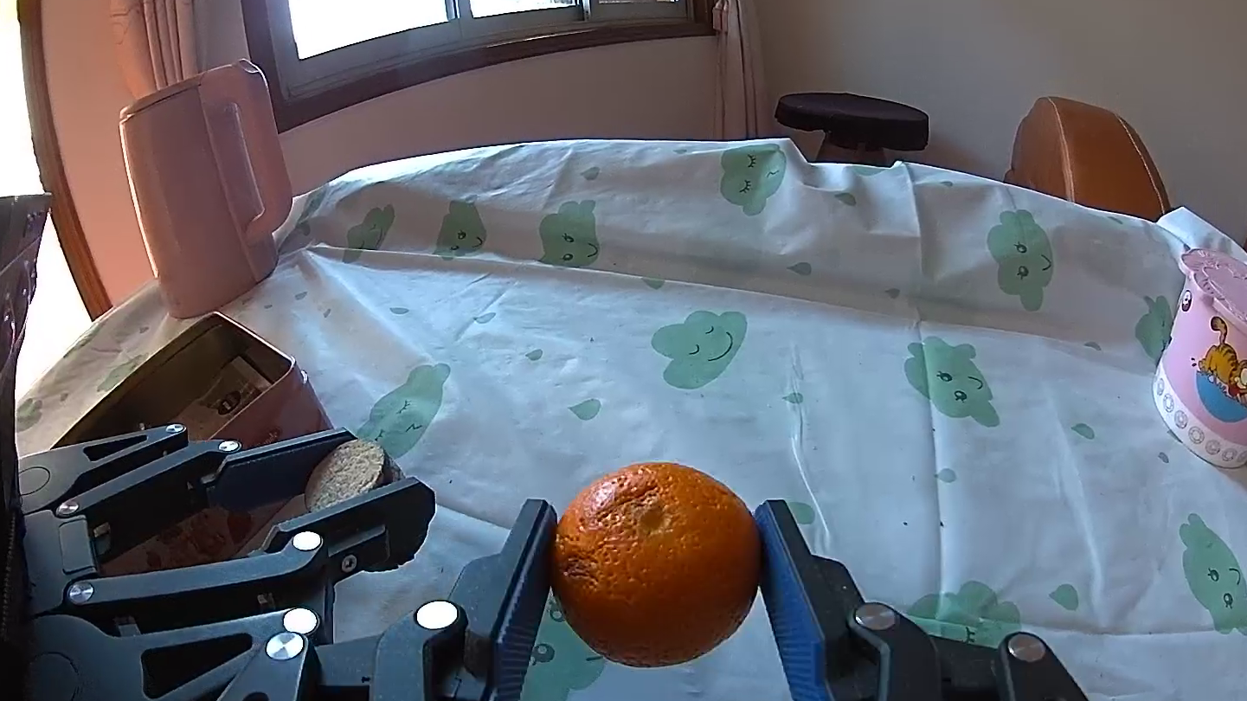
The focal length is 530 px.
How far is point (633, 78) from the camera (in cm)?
170.8
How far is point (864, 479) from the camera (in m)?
0.184
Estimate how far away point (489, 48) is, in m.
1.227
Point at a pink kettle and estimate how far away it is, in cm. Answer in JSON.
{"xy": [234, 202], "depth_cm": 34.9}
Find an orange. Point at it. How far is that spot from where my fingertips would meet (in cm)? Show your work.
Where the fingertips would meet: at (655, 522), depth ≈ 12.9 cm
Orange: at (656, 550), depth ≈ 9.6 cm
Ahead = object depth − fingertip depth = 9.6 − 12.9 = -3.3 cm
Right of the fingertips ≈ 0.0 cm
Down from the fingertips ≈ -0.4 cm
Straight-line distance = √(ahead² + right² + down²) = √((-3.3)² + 0.0² + (-0.4)²) = 3.3 cm
